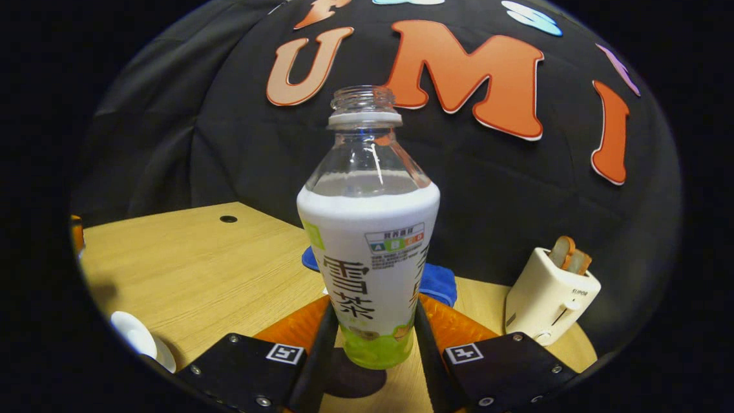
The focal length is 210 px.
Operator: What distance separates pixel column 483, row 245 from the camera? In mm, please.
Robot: about 380 millimeters
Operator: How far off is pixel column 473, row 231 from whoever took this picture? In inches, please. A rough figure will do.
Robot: about 15 inches
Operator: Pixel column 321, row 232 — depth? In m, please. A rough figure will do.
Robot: about 0.07 meters
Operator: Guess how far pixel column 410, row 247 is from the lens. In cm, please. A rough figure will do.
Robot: about 7 centimeters
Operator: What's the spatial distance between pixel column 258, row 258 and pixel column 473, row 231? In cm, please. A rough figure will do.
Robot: about 43 centimeters
